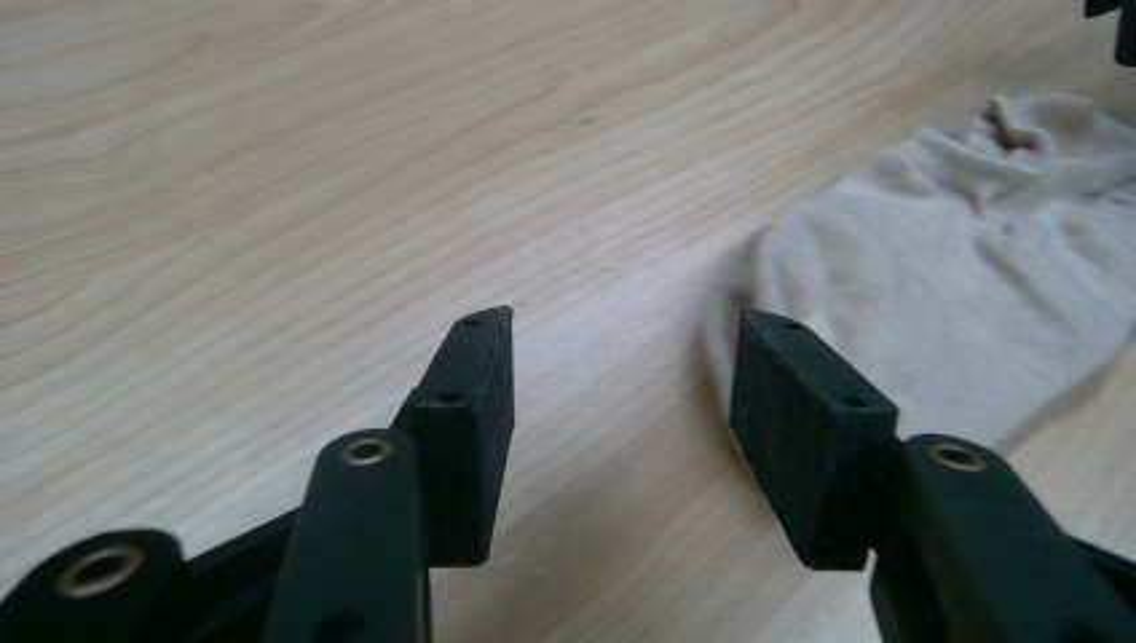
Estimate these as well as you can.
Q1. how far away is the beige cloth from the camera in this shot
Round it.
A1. approx. 17 centimeters

